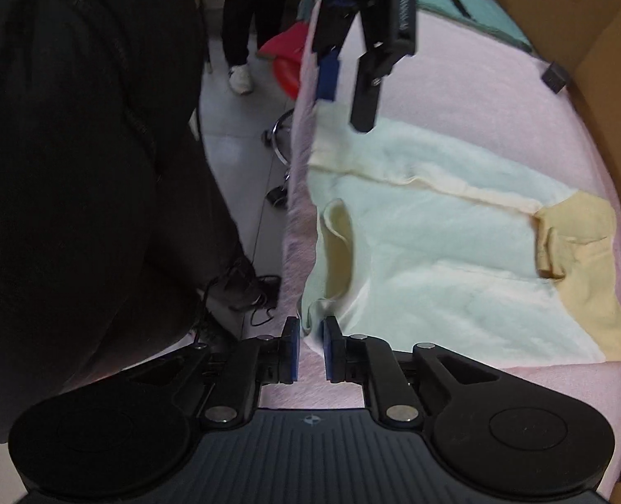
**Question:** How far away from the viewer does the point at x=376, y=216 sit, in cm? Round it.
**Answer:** 24 cm.

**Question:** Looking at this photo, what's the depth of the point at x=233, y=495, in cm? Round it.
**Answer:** 4 cm.

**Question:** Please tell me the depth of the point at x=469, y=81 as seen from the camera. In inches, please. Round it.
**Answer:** 13 in.

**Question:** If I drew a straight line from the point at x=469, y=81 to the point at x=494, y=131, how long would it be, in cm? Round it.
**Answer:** 9 cm.

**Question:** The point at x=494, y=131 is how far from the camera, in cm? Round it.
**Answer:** 30 cm.

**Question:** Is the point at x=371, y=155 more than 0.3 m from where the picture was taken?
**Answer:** No.

